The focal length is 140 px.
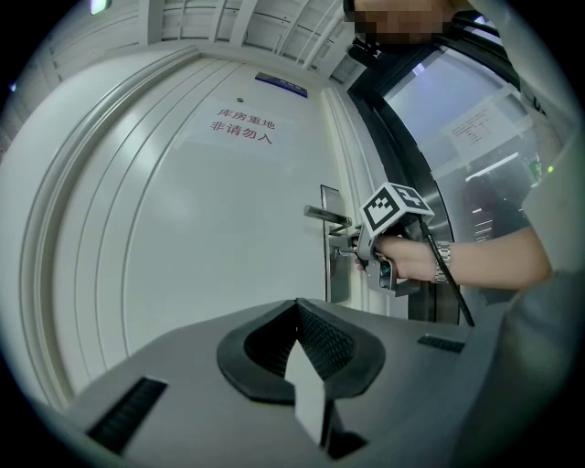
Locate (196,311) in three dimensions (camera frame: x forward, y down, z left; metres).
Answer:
(0.199, 0.141, 0.172)

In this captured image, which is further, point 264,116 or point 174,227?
point 264,116

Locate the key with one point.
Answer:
(341, 252)

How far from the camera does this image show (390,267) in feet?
0.590

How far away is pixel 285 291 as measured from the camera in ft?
0.905

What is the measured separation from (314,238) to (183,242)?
28.6cm

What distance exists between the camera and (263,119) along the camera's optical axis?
1.250 feet

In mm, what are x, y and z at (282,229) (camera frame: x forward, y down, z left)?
(310, -6, 22)

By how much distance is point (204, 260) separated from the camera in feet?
0.748

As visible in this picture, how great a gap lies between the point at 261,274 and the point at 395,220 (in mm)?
246

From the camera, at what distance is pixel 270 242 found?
0.290 meters

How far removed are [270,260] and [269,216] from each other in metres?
0.099

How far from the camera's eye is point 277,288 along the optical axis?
0.271 m

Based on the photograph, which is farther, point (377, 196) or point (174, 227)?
point (174, 227)

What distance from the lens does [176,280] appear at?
0.650 ft

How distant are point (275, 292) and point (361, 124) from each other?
0.928 meters

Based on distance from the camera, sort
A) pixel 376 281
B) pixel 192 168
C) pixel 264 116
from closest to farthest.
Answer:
1. pixel 376 281
2. pixel 192 168
3. pixel 264 116

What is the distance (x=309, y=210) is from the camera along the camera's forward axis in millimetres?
266
